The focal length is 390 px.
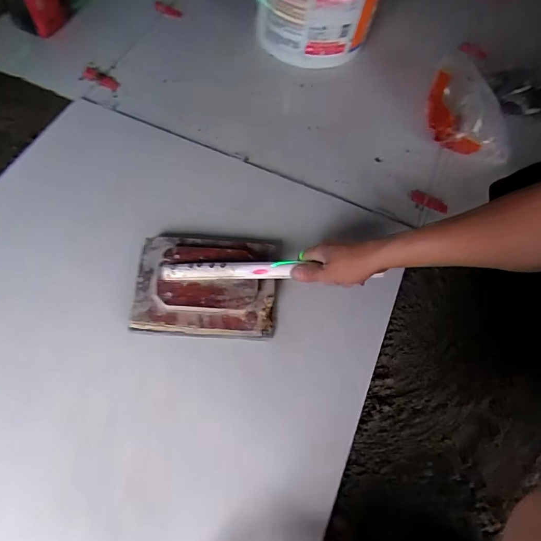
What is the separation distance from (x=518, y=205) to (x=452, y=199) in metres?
0.38

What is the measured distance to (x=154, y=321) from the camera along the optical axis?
584mm

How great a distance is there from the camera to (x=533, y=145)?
0.93 metres

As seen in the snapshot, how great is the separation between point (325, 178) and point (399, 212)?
16.0 centimetres

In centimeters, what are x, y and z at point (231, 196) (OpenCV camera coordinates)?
(-7.5, -14.0, 74.3)

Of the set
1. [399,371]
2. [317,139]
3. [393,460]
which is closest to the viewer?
[393,460]

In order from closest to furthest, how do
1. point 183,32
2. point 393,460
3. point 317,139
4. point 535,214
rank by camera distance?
point 535,214, point 393,460, point 317,139, point 183,32

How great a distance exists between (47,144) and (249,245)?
443 mm

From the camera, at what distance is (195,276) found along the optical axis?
1.947 ft

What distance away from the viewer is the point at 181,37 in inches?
39.56

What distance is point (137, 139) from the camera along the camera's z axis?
0.78 m

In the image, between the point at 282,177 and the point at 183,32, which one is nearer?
the point at 282,177

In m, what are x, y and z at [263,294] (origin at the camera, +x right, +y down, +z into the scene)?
(-0.012, 0.038, 0.625)

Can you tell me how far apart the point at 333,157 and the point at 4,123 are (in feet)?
2.20

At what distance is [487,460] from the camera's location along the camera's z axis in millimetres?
623

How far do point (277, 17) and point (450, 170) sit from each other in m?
0.50

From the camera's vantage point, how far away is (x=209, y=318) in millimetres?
595

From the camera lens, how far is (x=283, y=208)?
2.465 ft

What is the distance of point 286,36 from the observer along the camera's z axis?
891 millimetres

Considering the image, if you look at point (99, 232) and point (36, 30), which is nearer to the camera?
point (99, 232)

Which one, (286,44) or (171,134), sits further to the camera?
(286,44)

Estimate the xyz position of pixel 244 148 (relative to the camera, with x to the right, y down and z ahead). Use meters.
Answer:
(-0.053, -0.249, 0.804)

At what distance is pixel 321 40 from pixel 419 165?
36.0 cm
